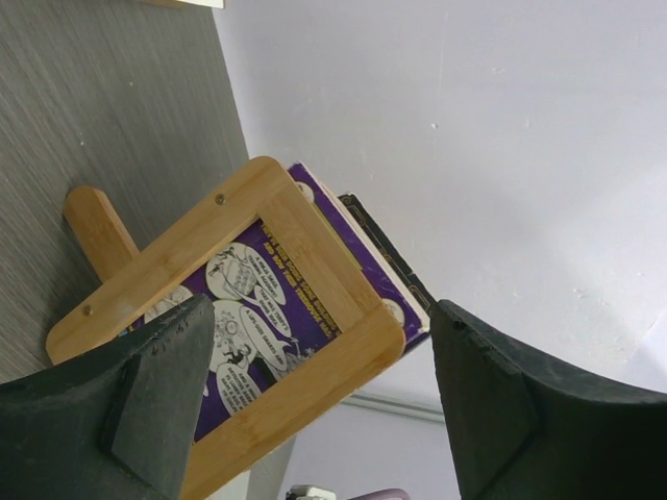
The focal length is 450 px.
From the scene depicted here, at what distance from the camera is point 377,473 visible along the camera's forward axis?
934 mm

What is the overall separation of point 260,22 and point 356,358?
0.396 m

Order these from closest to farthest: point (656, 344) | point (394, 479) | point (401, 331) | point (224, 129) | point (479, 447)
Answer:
point (479, 447) < point (401, 331) < point (224, 129) < point (656, 344) < point (394, 479)

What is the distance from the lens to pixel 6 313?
0.275 m

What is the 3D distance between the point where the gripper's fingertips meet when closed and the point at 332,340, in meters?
0.122

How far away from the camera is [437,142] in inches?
21.30

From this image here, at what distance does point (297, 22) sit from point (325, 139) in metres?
0.142

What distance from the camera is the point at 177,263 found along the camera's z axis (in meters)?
0.285

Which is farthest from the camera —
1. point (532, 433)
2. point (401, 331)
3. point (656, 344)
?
point (656, 344)

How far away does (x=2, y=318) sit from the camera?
0.895ft

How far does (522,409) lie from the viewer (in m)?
0.078

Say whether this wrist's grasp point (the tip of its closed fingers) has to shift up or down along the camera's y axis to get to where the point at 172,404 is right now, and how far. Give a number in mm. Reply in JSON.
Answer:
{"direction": "down", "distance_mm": 19}

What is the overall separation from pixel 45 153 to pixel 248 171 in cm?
13.7

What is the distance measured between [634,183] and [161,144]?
0.519 m

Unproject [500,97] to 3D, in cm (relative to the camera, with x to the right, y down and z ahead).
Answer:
(18.0, -16.4, 48.5)

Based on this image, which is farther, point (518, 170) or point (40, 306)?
point (518, 170)

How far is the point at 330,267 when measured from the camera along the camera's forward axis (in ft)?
0.861

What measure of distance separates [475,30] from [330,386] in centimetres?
37.8

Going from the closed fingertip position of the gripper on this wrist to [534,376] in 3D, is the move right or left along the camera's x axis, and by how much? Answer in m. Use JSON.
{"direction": "right", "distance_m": 0.040}

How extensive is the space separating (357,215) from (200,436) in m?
0.207

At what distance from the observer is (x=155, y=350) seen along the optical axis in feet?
0.323

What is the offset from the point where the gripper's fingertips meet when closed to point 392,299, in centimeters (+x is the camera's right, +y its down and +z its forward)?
(3.8, 1.0, 11.2)

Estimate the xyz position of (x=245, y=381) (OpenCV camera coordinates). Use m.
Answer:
(-0.054, 0.081, 0.276)

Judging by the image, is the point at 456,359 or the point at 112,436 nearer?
the point at 112,436

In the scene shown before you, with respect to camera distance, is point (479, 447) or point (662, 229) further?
point (662, 229)

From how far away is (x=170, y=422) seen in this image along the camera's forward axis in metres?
0.106

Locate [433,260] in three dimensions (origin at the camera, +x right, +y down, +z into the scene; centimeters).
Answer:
(15.0, 1.7, 68.2)
